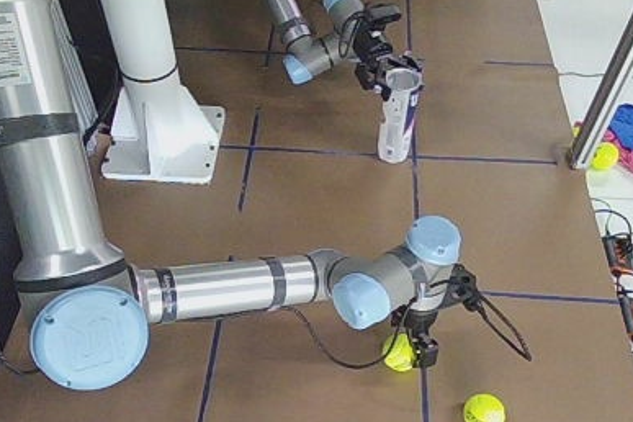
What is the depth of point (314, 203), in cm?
138.2
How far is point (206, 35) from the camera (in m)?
1.77
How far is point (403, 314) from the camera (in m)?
0.98
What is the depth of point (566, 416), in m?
1.08
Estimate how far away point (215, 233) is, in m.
1.33
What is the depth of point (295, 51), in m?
1.49
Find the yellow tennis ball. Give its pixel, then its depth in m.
(484, 413), 1.019 m
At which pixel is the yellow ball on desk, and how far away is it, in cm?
(606, 157), 154.9 cm
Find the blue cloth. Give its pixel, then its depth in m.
(628, 123), 1.681 m
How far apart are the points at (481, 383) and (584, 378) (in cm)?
19.3
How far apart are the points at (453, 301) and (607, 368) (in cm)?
38.5
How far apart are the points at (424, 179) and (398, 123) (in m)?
0.15
